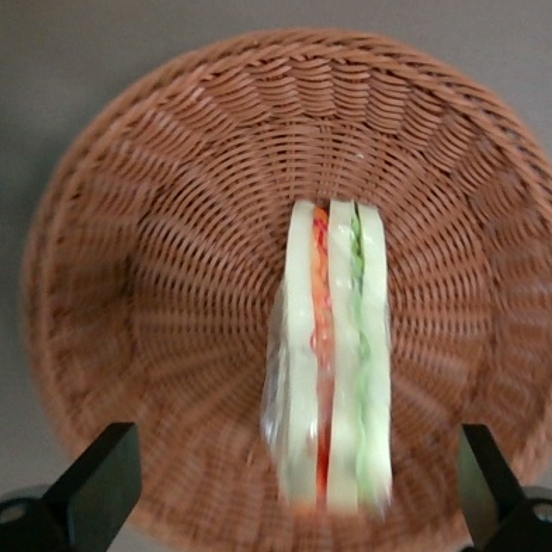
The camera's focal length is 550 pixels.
On the wrist cam picture, the basket @ (143, 267) is away from where the fingers aim, vertically, by 2.1 cm up.
In the left-right direction, the basket @ (143, 267) is displaced from the claw by 10.4 cm to the left.
The basket @ (143, 267) lies ahead of the gripper tips, along the gripper axis, by 16.1 cm.
